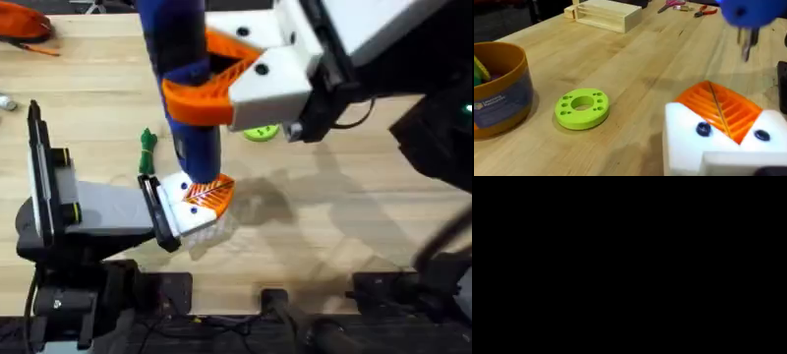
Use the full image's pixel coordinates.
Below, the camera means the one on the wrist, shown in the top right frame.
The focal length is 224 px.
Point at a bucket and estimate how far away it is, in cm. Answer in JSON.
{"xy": [496, 97], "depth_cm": 30.3}
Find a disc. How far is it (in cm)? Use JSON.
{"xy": [581, 108], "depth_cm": 39.1}
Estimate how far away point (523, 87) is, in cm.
33.9
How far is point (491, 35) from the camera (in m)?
2.433
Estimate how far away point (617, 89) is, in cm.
44.5
